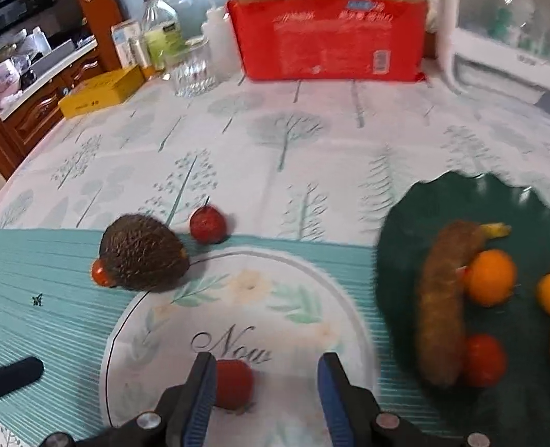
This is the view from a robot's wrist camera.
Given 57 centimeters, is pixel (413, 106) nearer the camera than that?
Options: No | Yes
Yes

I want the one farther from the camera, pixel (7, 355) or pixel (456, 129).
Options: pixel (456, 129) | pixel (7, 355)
pixel (456, 129)

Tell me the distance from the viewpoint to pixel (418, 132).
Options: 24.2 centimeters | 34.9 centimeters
34.9 centimeters

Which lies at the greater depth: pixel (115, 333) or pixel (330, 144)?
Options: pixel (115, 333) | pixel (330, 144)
pixel (330, 144)

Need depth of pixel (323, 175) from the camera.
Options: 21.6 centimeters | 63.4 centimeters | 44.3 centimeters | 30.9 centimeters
30.9 centimeters

